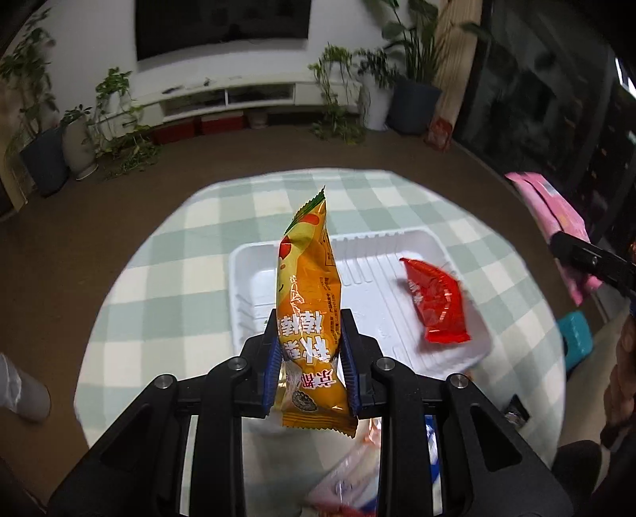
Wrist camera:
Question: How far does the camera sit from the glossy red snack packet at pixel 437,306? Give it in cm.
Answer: 24.4 cm

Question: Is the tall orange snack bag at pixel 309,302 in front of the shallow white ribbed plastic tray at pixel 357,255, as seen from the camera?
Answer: Yes

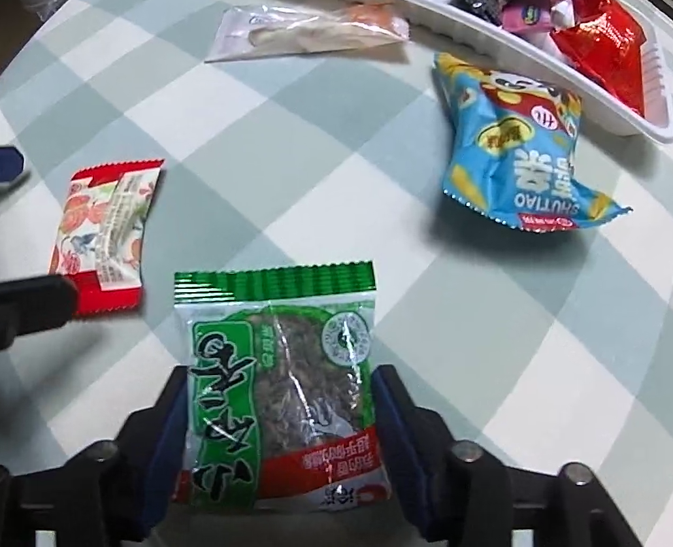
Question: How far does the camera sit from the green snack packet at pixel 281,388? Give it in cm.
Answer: 11.2 cm

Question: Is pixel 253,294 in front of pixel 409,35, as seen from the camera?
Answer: Yes

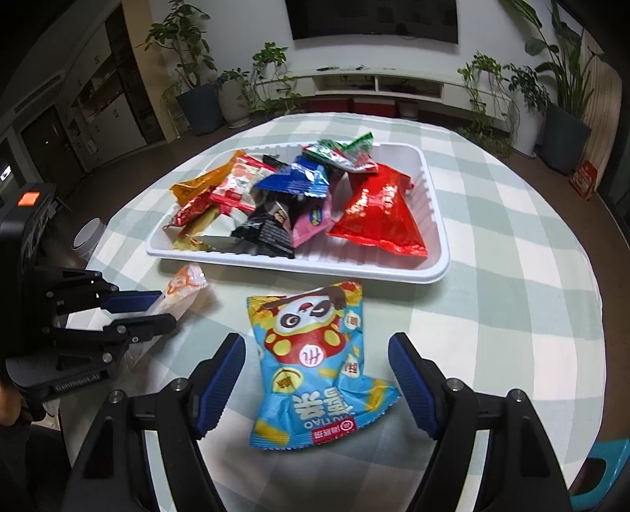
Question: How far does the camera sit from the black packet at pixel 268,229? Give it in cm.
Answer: 18.2 cm

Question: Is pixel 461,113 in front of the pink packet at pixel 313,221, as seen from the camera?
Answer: No

